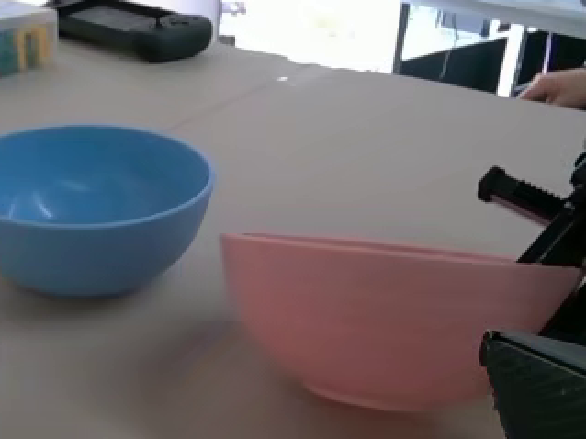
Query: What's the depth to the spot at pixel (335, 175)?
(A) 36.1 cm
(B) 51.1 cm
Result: B
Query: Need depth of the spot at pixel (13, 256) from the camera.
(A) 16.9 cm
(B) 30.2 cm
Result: B
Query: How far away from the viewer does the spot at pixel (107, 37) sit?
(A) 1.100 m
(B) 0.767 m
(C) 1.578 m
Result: B
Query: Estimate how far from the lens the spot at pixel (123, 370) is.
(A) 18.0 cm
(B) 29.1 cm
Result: B
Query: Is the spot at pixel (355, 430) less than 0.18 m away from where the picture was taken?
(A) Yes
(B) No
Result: B
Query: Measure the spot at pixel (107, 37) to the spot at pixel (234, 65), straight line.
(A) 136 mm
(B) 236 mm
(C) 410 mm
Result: A
